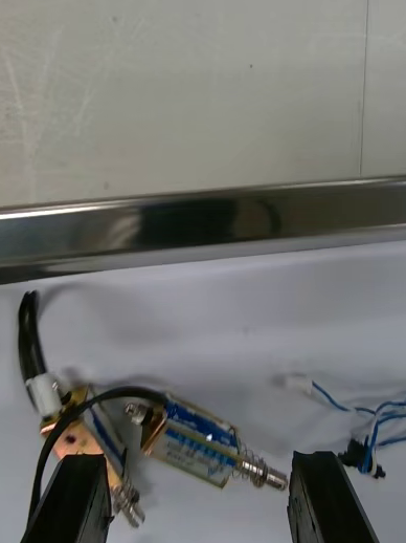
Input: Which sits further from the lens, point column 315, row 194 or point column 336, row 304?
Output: Point column 336, row 304.
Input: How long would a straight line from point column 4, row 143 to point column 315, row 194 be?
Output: 0.083 meters.
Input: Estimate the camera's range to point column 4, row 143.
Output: 0.111 meters.
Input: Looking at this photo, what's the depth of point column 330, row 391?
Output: 0.140 meters.
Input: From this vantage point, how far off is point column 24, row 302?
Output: 0.119 meters.
